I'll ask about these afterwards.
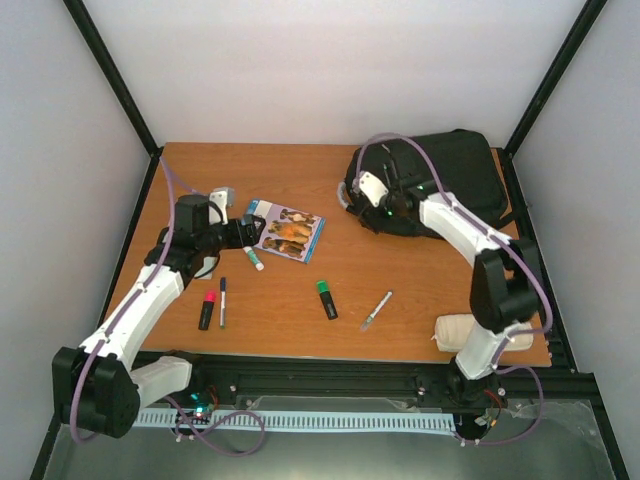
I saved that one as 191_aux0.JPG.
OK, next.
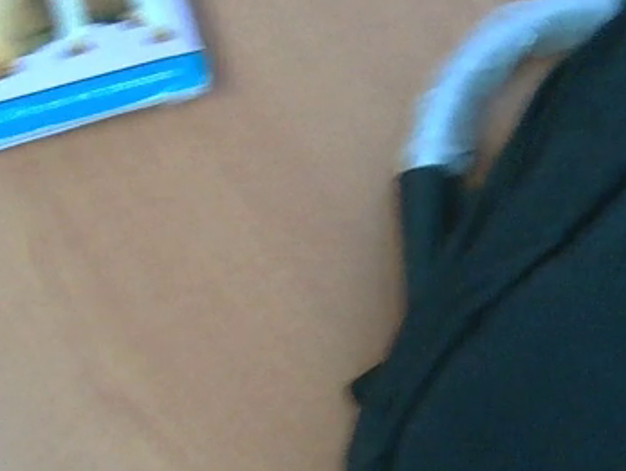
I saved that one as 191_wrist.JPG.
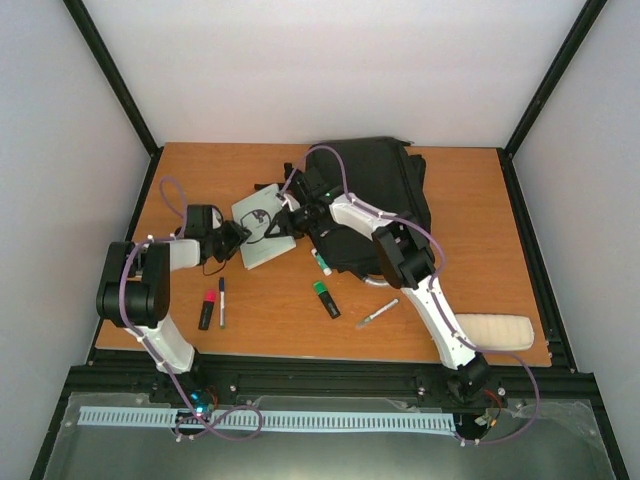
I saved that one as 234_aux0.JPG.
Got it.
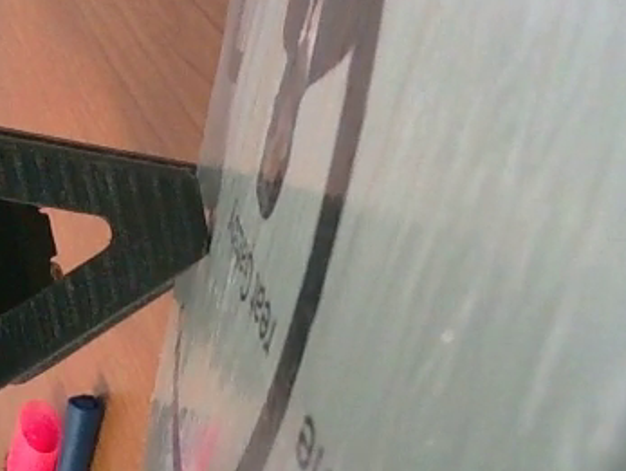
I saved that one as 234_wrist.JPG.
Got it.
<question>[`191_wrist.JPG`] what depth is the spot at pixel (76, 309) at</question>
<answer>0.216m</answer>
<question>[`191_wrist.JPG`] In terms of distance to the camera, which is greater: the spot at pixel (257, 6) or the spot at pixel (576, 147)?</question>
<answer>the spot at pixel (257, 6)</answer>
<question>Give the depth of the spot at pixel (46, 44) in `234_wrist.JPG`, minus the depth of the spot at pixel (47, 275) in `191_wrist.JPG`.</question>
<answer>0.096m</answer>
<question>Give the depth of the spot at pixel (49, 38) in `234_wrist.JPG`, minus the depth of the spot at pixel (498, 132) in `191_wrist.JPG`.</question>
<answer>0.061m</answer>
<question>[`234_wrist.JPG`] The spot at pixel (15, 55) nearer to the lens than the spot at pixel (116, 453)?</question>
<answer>no</answer>
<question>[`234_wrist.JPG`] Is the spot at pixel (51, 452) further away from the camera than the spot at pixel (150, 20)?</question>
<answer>yes</answer>
